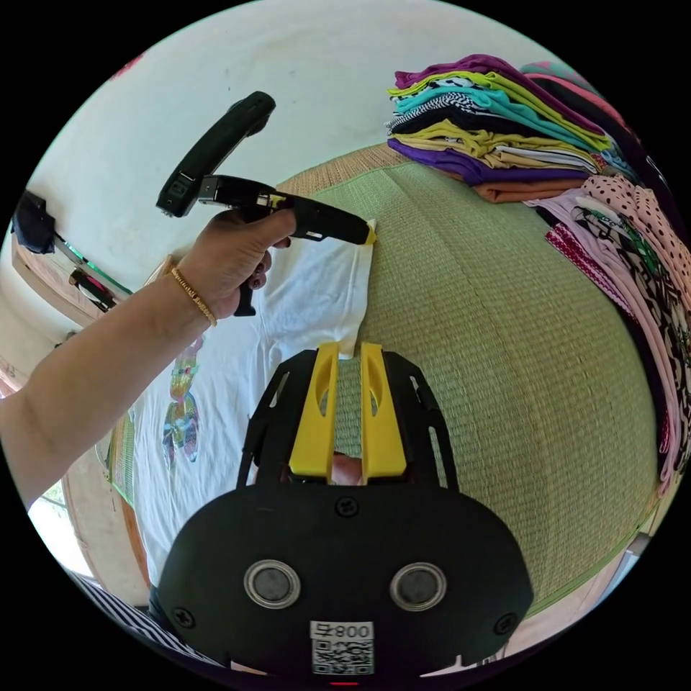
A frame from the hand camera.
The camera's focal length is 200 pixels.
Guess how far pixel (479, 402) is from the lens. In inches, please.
Estimated at 6.7in.
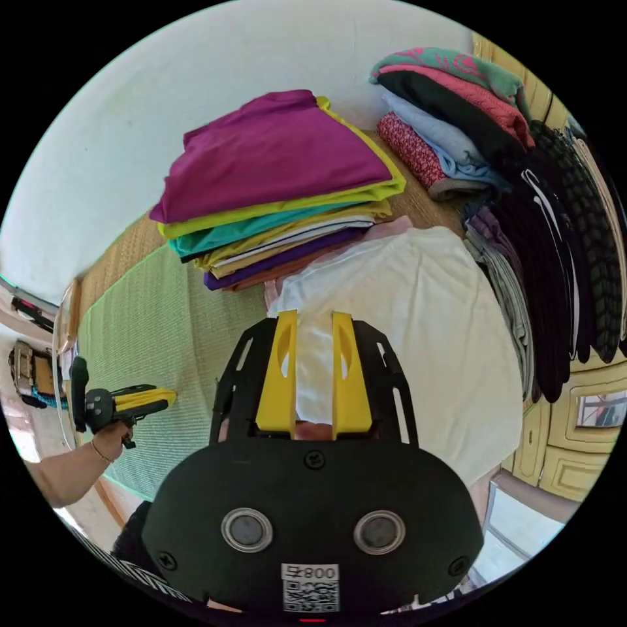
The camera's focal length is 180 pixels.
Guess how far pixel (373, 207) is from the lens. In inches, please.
Estimated at 13.6in.
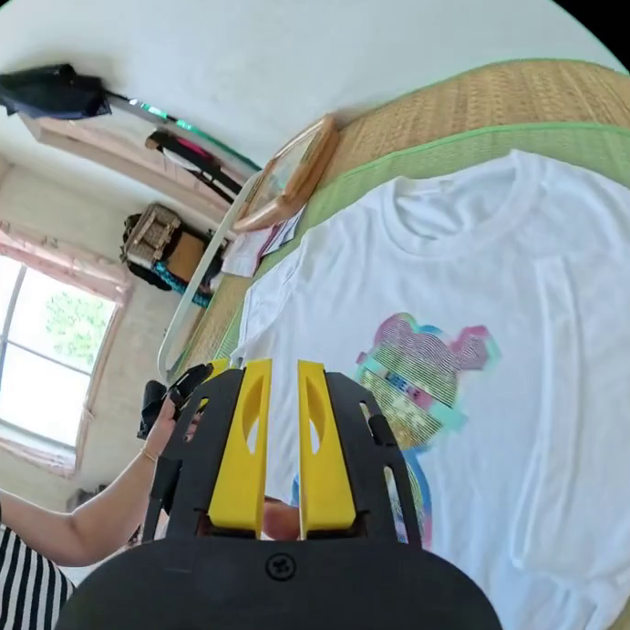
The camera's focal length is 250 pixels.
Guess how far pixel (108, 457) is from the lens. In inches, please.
Estimated at 104.1in.
